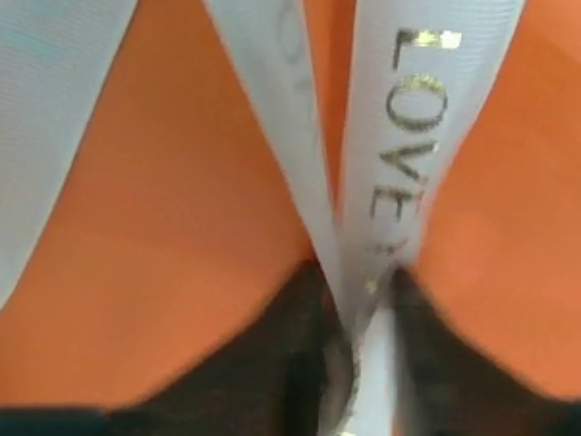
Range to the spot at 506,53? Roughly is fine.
0.11 m
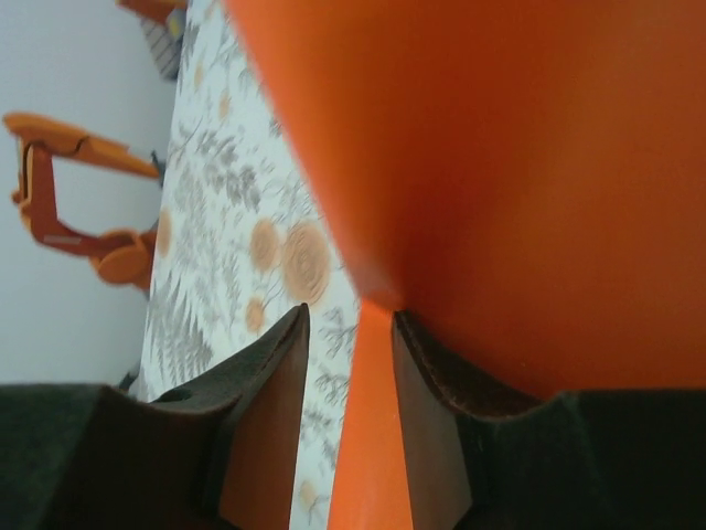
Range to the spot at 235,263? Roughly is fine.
0.26 m
